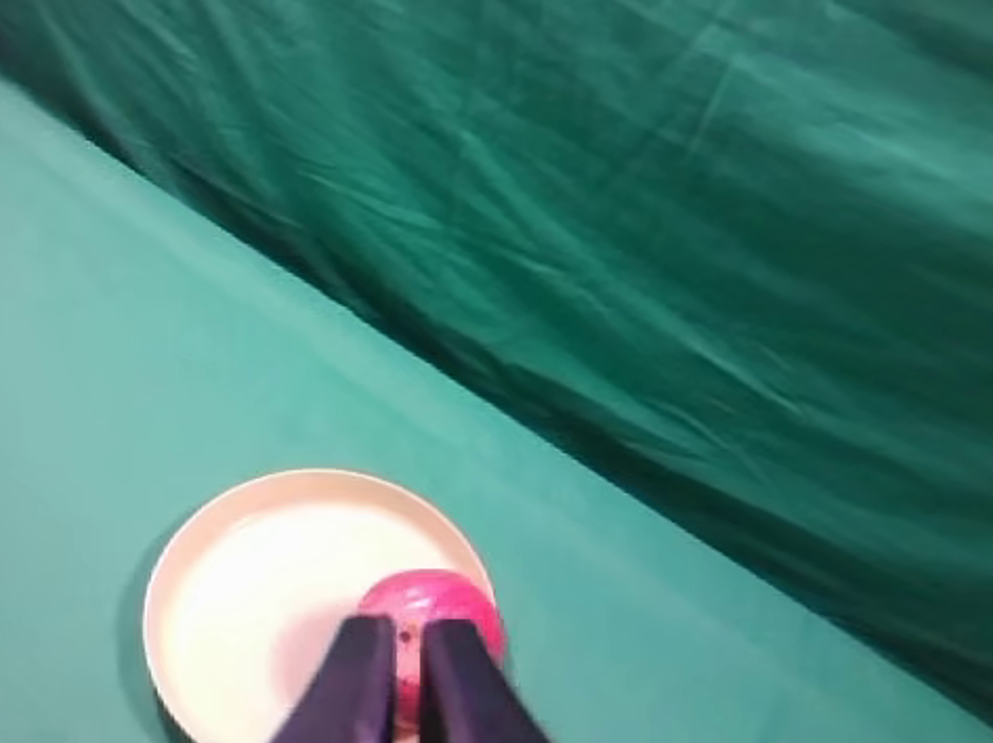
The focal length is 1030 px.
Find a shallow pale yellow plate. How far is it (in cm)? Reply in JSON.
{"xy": [257, 584], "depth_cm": 56.4}
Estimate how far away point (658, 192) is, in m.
0.547
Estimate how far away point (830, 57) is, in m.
0.452
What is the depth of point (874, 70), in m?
0.444
